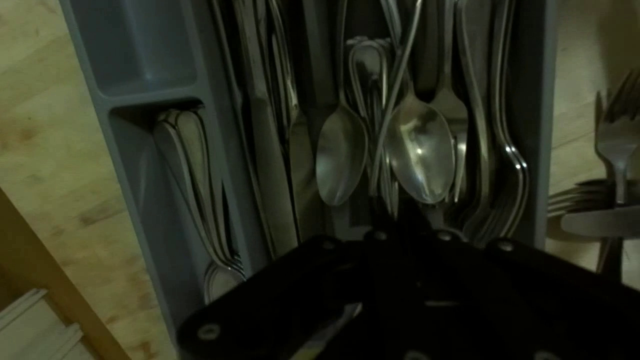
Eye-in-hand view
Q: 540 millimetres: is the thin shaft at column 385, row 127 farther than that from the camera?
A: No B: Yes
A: A
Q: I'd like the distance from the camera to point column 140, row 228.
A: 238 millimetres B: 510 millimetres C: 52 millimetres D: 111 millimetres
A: A
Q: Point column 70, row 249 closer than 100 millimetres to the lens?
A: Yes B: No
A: B
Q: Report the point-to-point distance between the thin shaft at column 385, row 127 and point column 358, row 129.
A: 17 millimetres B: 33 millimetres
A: A
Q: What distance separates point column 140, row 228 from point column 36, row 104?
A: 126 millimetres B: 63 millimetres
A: A
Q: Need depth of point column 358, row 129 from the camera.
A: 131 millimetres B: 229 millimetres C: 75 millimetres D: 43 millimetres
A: B
